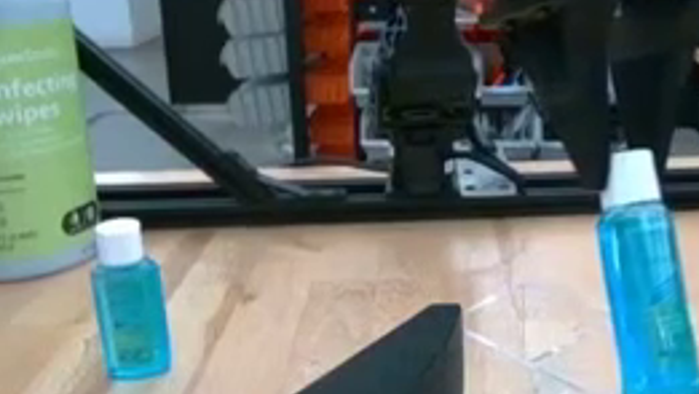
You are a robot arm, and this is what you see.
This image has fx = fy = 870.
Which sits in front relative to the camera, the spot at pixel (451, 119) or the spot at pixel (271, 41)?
spot at pixel (451, 119)
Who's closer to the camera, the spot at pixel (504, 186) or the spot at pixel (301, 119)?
spot at pixel (504, 186)
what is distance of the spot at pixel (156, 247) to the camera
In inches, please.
29.0
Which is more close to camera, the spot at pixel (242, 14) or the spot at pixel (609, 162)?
spot at pixel (609, 162)
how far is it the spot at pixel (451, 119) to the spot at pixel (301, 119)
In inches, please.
75.9
